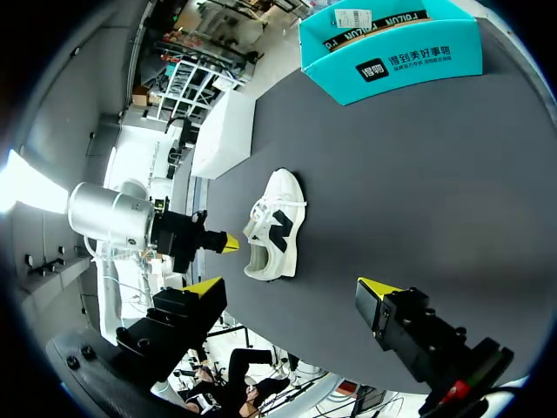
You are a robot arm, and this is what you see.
**From the image, estimate how long the shoe located at column 277, row 215 really is. In centimeters, please.**
28.3 centimetres

**checking depth order, the white box located at column 223, row 145 or the shoe located at column 277, row 215 nearer the camera?**
the shoe

**Edge to edge, how wide is the shoe located at column 277, row 215? In centimeters, please.**
12.3 centimetres

